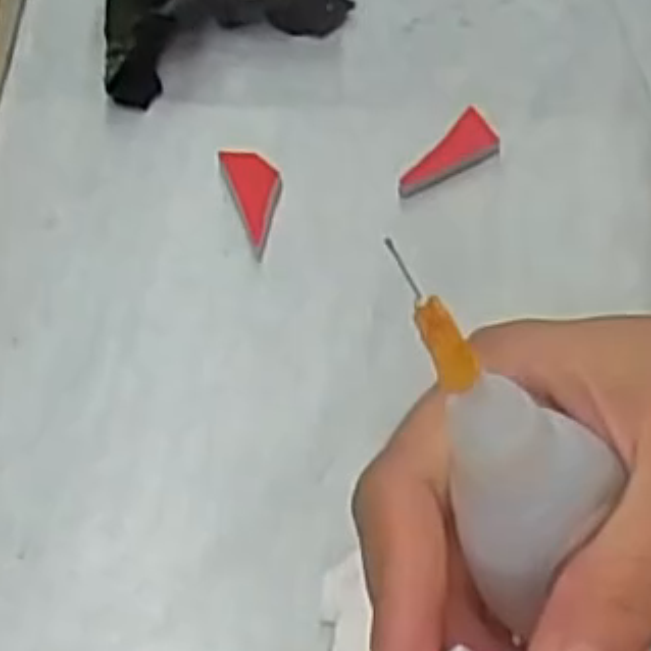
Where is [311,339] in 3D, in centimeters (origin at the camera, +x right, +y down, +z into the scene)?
(-0.4, 0.4, 32.1)

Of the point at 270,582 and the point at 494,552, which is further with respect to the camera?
the point at 270,582

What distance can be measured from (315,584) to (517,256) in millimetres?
110

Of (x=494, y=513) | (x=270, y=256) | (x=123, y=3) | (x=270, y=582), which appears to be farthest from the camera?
(x=123, y=3)

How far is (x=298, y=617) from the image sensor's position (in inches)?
10.93

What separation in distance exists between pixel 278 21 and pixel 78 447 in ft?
0.53

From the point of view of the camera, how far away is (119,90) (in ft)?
1.23

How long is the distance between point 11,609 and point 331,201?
0.473 ft

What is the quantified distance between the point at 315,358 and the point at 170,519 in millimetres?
58

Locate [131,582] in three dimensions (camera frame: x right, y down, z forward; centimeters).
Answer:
(-4.8, 6.3, 28.9)

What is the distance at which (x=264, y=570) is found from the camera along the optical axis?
0.938ft

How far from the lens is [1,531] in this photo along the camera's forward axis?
0.30 metres

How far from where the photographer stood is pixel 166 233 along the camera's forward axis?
0.34 m

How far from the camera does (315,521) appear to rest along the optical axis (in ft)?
0.96

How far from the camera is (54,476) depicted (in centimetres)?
30.8

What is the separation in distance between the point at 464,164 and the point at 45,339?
13.1 cm

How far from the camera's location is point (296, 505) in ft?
0.97

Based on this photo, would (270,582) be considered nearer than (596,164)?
Yes

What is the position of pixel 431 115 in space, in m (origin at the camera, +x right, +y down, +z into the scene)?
(0.033, -0.065, 0.361)

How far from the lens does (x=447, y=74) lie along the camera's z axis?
37.4 cm

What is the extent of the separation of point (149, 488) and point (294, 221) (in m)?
0.09

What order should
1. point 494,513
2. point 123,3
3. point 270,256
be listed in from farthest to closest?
point 123,3 → point 270,256 → point 494,513

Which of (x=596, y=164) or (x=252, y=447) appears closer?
(x=252, y=447)
